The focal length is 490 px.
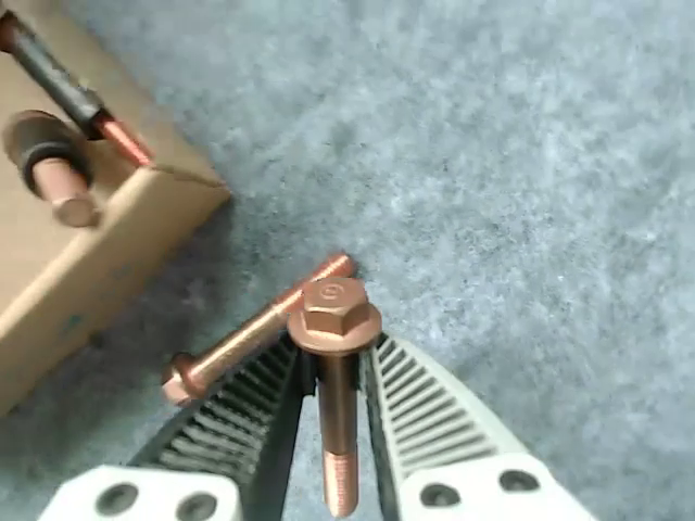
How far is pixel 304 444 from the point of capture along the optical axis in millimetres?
168

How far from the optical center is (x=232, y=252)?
16.8cm

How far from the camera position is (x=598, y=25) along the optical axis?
0.147 meters

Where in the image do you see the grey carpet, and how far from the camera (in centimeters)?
[520, 163], 15.3 centimeters

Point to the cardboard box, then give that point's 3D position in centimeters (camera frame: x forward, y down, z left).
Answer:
(103, 254), at (12.7, -0.2, 6.3)

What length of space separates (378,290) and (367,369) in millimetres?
53

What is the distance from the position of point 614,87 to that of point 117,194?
143mm

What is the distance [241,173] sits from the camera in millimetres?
165

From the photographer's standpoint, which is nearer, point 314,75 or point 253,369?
point 253,369

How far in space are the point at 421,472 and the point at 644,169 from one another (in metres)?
0.122

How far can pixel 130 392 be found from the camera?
175 millimetres

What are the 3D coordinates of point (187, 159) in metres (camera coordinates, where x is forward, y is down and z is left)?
(0.144, -0.030, 0.047)

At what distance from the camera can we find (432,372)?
0.105 meters

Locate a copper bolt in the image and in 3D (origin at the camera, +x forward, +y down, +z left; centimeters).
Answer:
(338, 434), at (12.8, 4.5, 0.2)

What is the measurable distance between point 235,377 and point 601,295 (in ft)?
0.376

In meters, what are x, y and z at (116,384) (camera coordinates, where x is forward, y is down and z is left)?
(0.176, 0.044, 0.082)

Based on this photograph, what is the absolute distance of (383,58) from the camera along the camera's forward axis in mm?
156

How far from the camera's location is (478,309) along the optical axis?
15.8 cm

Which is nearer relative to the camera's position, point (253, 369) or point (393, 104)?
point (253, 369)

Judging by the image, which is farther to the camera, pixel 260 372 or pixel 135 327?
pixel 135 327
